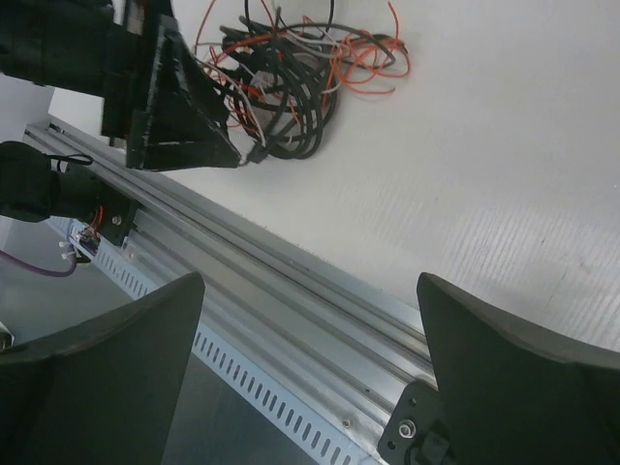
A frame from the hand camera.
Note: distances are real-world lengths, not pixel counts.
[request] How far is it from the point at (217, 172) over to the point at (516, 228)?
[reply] It comes to 0.317 m.
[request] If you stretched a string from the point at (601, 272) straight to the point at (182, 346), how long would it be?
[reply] Somewhere around 0.267 m.
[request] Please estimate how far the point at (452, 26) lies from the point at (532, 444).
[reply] Estimated: 0.335 m.
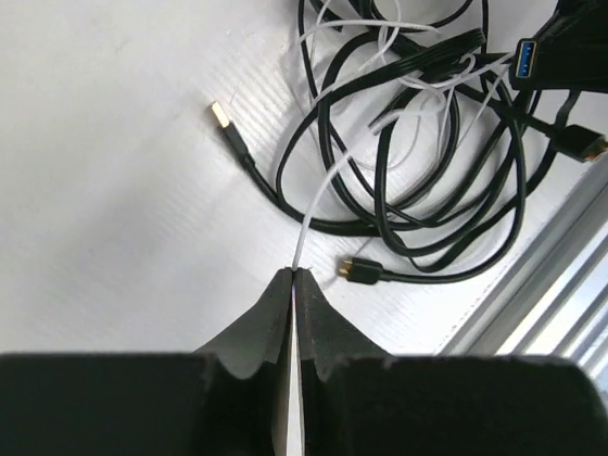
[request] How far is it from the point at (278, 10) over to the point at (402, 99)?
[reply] It comes to 0.086 m.
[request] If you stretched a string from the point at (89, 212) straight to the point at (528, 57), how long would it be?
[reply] Somewhere around 0.238 m.
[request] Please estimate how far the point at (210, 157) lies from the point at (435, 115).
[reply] Estimated: 0.140 m.
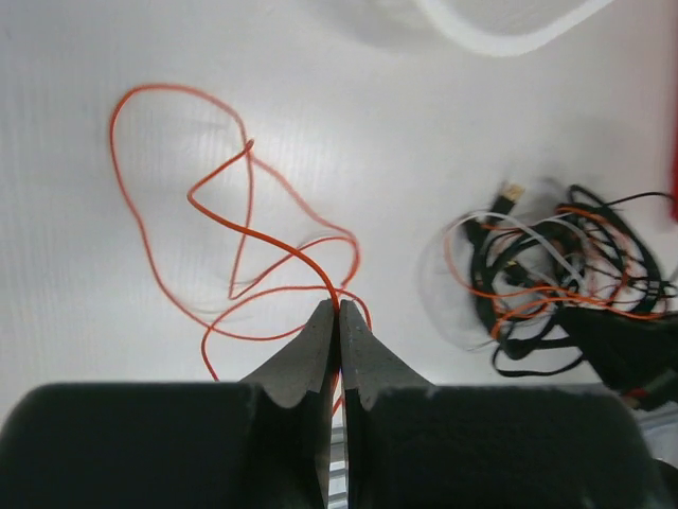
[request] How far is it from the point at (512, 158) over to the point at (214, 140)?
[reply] It comes to 0.243 m.
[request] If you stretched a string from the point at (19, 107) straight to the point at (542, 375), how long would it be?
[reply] Somewhere around 0.513 m.
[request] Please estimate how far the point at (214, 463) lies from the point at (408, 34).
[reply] Estimated: 0.305 m.
